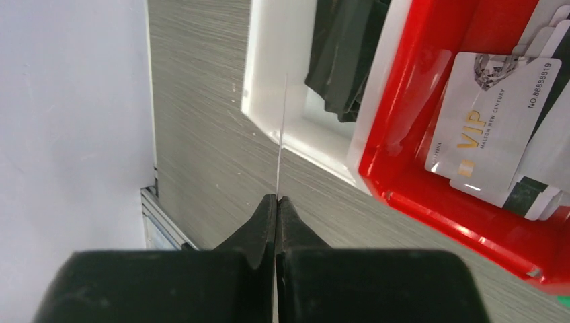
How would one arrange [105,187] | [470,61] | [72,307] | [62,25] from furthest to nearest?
[105,187]
[62,25]
[470,61]
[72,307]

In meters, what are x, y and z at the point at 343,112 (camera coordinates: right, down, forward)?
(0.054, -0.046, 0.251)

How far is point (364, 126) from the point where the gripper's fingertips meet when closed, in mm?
72

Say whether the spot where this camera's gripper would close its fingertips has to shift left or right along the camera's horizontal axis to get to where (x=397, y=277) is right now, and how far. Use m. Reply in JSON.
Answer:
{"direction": "right", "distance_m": 0.016}

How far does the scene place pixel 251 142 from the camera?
0.38 m

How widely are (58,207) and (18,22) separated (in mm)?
356

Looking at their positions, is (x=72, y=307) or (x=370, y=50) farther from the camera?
(x=370, y=50)

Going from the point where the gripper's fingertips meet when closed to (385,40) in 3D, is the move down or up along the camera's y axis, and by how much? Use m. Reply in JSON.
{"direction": "up", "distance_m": 0.085}

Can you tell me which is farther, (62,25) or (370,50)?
(62,25)

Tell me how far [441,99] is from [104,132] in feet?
2.08

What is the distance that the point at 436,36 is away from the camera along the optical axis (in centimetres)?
15.5

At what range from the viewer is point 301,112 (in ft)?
0.97

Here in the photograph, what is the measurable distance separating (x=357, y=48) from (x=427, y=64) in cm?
7.5

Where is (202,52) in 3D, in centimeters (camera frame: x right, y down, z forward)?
(-11.0, -15.7, 40.5)

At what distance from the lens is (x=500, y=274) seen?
8.44 inches

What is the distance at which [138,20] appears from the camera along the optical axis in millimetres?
563

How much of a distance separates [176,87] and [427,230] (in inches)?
16.56

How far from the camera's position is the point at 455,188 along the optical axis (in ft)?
0.68

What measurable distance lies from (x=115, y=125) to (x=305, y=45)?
20.67 inches

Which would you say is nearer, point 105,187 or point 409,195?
point 409,195

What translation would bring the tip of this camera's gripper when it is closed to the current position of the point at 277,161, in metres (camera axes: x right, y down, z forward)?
(-0.001, -0.023, 0.202)

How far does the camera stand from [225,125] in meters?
0.41

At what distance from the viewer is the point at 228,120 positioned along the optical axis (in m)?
0.40

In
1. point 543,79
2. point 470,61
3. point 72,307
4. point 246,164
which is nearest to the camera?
point 72,307

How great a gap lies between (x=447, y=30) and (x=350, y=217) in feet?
0.61

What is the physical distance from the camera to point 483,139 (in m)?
0.19

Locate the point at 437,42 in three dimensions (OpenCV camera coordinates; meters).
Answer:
(0.087, -0.069, 0.161)
